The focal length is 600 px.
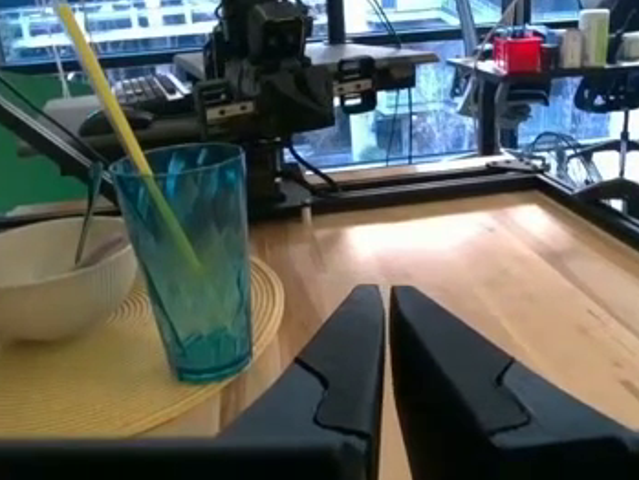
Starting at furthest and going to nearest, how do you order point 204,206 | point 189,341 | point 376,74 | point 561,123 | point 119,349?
point 561,123 → point 376,74 → point 119,349 → point 189,341 → point 204,206

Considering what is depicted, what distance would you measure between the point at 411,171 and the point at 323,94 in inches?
13.16

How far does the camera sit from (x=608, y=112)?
10.272 feet

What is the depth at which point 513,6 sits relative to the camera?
3194 mm

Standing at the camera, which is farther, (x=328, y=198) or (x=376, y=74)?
(x=328, y=198)

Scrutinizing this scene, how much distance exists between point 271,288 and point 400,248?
153mm

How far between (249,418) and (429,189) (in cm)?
72.7

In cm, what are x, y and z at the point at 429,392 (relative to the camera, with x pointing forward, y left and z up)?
(7.8, -1.4, -2.0)

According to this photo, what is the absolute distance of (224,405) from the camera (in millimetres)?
408

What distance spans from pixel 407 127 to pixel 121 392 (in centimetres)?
317.1

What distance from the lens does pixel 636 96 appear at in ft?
9.878

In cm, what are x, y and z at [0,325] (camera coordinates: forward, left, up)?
(46.2, 24.3, -6.5)

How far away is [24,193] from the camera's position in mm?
2471

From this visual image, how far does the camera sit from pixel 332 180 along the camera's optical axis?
31.59 inches

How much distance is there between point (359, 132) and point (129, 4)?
1473mm

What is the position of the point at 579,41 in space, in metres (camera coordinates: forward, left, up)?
(2.247, -1.018, 0.777)

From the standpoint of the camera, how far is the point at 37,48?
326.0 centimetres

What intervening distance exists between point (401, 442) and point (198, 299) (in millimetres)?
159

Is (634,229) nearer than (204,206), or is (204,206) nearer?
(204,206)

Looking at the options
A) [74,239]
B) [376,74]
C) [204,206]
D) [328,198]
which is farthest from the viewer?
[328,198]

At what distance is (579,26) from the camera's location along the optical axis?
2244mm

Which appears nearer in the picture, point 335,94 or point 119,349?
point 119,349

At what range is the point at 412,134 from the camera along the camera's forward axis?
11.343 feet
